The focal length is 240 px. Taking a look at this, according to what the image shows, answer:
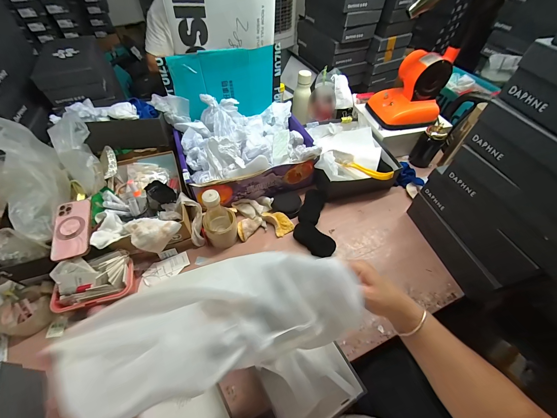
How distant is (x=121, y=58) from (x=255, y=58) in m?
1.984

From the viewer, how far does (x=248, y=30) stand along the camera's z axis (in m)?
0.642

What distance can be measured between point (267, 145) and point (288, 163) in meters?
0.079

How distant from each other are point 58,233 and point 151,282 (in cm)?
22.8

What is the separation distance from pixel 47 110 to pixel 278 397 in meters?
1.058

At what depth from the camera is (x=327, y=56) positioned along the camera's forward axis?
0.956m

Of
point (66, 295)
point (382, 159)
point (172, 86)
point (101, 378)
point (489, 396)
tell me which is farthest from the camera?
point (382, 159)

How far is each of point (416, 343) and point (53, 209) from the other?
765 mm

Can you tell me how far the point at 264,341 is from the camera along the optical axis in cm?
25.3

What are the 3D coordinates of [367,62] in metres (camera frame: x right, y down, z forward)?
(0.378, -0.618, 1.008)

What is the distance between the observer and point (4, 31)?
2.182 ft

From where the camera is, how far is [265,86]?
76.9cm

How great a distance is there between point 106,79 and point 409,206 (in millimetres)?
1126

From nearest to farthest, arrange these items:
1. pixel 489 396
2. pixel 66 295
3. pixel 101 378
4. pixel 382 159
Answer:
1. pixel 101 378
2. pixel 489 396
3. pixel 66 295
4. pixel 382 159

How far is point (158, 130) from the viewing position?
28.43 inches

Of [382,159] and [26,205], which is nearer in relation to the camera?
[26,205]

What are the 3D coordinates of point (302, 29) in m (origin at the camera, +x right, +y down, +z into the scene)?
(0.106, -0.793, 1.050)

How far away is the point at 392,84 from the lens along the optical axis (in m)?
1.082

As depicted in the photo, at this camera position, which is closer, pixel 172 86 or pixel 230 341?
pixel 230 341

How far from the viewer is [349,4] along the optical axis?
0.797 m

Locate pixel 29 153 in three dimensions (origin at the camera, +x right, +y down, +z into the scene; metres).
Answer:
(-0.540, -0.121, 0.517)

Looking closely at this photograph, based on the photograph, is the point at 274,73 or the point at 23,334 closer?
the point at 23,334

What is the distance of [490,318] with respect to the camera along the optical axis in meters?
0.883
